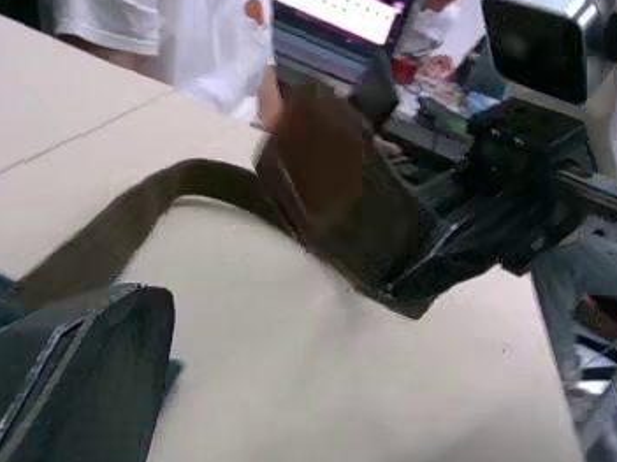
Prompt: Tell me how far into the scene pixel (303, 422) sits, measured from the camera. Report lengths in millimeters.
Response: approximately 347 mm

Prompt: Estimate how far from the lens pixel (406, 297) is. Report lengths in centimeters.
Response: approximately 23.6 cm

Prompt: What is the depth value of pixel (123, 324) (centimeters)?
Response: approximately 8.2 cm

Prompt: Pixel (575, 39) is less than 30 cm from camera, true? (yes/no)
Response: yes

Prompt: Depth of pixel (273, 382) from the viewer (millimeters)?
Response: approximately 368 mm

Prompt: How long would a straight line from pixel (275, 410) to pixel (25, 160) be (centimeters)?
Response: approximately 26.4 cm

